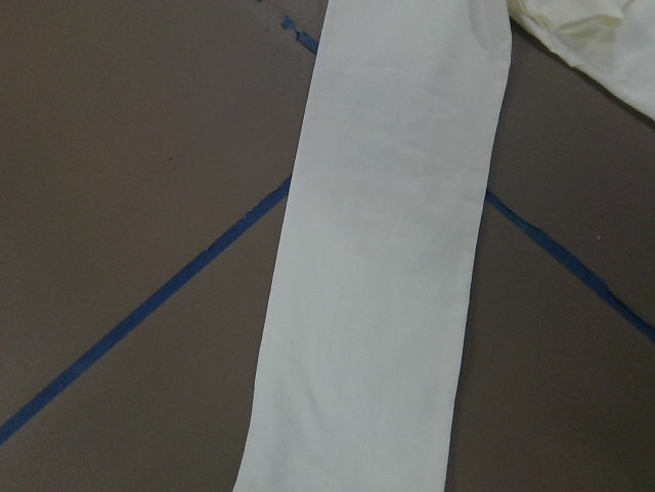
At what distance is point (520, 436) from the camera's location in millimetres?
276

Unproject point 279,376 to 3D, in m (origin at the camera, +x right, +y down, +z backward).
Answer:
(-0.030, 0.080, -0.300)

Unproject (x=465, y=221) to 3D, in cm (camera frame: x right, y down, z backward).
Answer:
(9.2, -1.8, -31.8)

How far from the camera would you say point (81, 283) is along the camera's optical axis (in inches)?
13.05

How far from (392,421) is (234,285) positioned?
133mm

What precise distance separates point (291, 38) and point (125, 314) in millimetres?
243

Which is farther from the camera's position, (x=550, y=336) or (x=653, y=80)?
(x=653, y=80)

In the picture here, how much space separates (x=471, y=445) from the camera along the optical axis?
0.28 meters

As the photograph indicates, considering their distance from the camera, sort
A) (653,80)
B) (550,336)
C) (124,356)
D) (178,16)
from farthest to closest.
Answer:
(178,16) > (653,80) > (124,356) > (550,336)

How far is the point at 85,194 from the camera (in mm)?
352

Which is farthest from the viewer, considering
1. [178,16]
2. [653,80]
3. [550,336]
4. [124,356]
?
[178,16]

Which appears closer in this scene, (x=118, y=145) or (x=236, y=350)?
(x=236, y=350)

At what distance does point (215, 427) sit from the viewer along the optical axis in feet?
0.96

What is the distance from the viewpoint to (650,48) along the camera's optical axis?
343 mm

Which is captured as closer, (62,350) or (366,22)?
(62,350)

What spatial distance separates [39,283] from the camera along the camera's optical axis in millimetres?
334

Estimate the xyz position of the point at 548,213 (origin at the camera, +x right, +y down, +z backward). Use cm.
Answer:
(14.5, -2.3, -31.4)

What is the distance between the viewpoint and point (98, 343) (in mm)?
317

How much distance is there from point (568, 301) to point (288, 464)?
0.20m

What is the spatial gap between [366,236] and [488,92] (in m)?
0.14

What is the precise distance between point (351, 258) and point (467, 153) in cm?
11.1

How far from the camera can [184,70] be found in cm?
37.7

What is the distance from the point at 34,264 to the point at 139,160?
10.5cm
